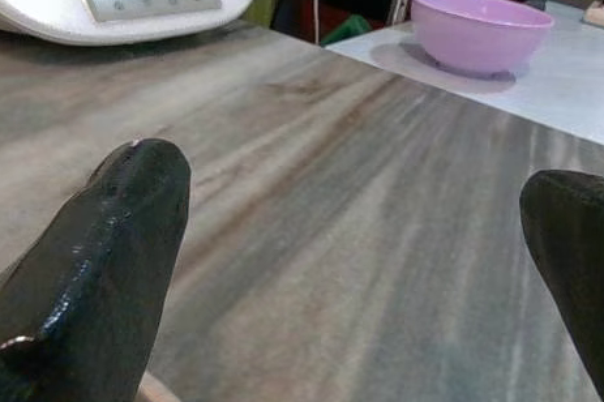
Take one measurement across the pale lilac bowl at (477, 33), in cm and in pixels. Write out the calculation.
True span ≈ 12.4 cm
Edge pixels: (414, 23), (540, 44)
Apparent span = √((540 − 414)² + (44 − 23)²) = 128 px
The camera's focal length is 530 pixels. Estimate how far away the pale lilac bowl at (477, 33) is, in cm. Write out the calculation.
Depth = focal length × true span ÷ apparent span = 530 × 12.4 ÷ 128 = 51.3 cm
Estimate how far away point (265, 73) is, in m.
0.437
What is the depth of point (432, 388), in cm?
18.2
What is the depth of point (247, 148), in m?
0.317
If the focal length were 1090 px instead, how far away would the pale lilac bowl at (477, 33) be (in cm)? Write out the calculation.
Depth = focal length × true span ÷ apparent span = 1090 × 12.4 ÷ 128 = 105.6 cm
